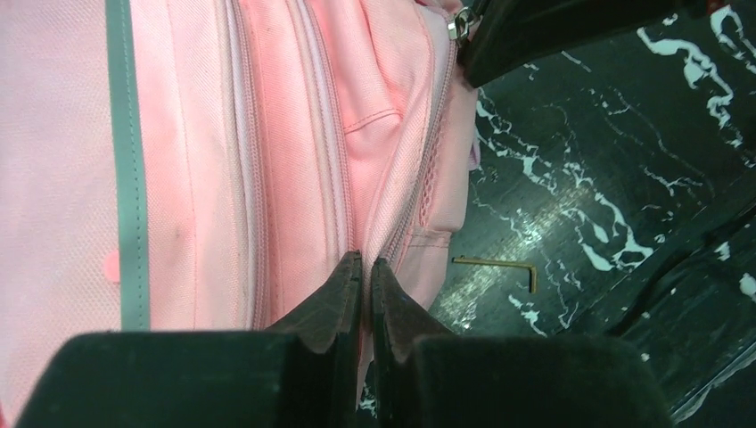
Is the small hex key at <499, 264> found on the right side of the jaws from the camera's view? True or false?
true

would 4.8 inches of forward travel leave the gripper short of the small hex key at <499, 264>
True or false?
false

